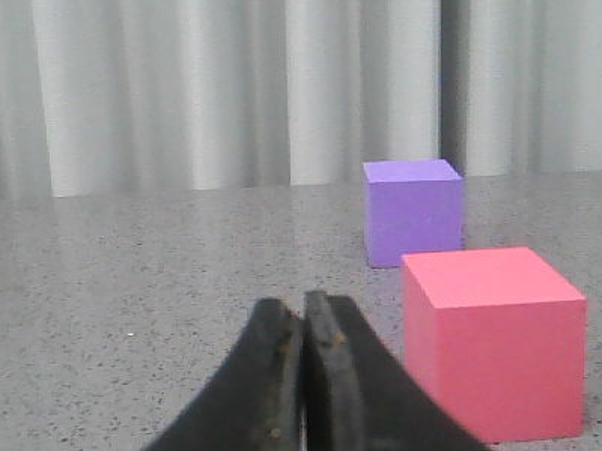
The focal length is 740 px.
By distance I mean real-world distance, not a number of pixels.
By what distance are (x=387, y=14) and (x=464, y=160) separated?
16.5cm

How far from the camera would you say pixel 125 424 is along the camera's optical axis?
32.9 centimetres

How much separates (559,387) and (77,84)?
53.6 cm

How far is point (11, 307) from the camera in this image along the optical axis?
1.500 ft

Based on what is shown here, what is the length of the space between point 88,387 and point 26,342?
70 millimetres

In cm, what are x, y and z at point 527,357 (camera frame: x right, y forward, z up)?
(8.9, 29.4, -5.1)

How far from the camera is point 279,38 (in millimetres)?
699

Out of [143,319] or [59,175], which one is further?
[59,175]

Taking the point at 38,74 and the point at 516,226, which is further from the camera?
the point at 38,74

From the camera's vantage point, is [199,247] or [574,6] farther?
[574,6]

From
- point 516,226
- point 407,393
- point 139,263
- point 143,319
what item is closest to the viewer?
point 407,393

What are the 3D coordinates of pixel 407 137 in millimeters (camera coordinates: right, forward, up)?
(104, 718, 86)

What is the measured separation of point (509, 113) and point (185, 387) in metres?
0.48

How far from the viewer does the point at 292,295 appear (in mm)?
455

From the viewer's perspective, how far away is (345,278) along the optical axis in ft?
1.57

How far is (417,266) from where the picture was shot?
327mm

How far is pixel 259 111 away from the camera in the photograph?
28.68 inches

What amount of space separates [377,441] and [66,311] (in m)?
0.40

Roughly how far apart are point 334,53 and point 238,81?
0.10 meters

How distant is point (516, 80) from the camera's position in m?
0.72

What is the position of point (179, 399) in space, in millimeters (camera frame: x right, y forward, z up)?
(-56, 346, -79)

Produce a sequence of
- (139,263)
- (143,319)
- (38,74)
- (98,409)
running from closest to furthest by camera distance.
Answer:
(98,409) → (143,319) → (139,263) → (38,74)

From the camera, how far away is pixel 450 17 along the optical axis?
70.5cm
